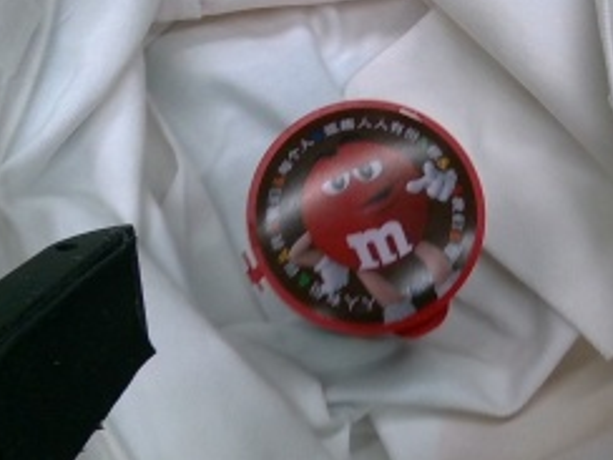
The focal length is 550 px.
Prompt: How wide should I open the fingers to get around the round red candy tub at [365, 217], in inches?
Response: 2.5 inches

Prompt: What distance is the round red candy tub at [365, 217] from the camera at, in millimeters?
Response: 145 millimeters

